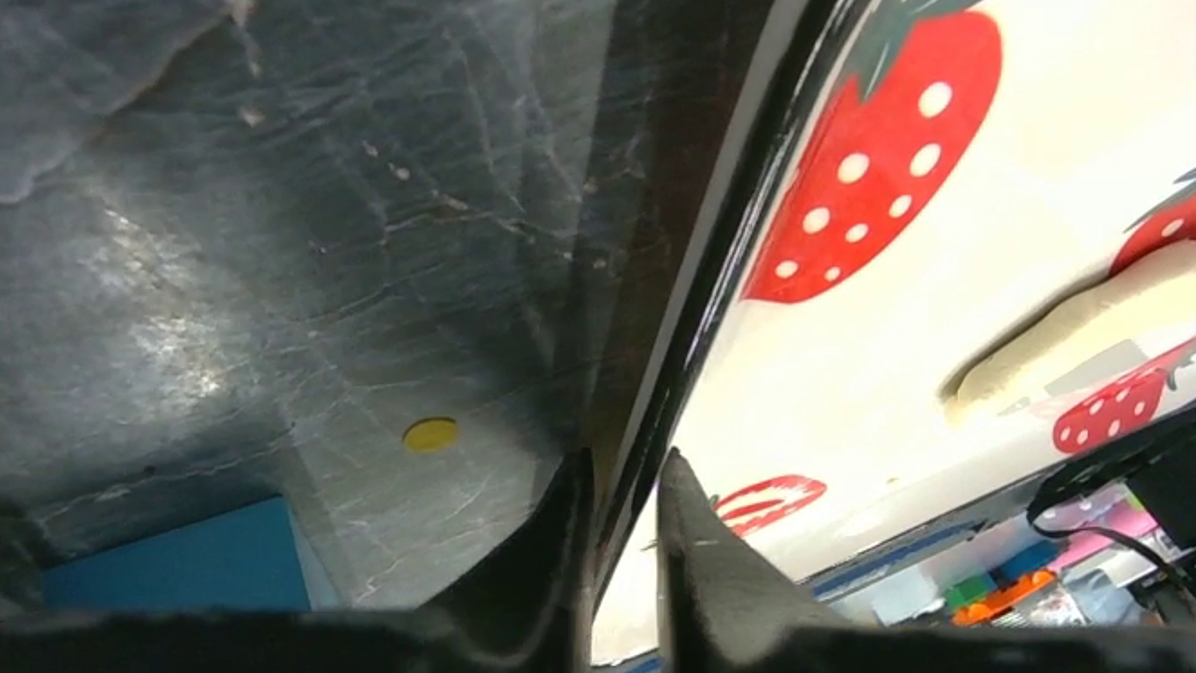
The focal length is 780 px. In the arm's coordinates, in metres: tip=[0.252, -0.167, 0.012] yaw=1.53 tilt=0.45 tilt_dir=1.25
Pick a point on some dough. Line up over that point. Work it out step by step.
Dough: at (1191, 276)
Where the gripper would land: (616, 445)
Error right in the image ≈ 0.151 m
Error up in the image ≈ -0.013 m (as if seen from straight overhead; perspective puts the point's pixel above the landing spot)
Image right, in the arm's axes = (cos(yaw), sin(yaw)) = (cos(1.53), sin(1.53)) = (0.041, 0.999)
Image up, in the arm's axes = (-sin(yaw), cos(yaw)) = (-0.999, 0.041)
Move = error right · image right + error up · image up = 0.151 · (0.041, 0.999) + (-0.013) · (-0.999, 0.041) = (0.019, 0.150) m
Goal = tip + move = (0.252, -0.167) + (0.019, 0.150) = (0.271, -0.017) m
Distance to move = √(0.019² + 0.150²) = 0.151 m
Lined up before the move (within 0.02 m)? 0.151 ≥ 0.02, so no
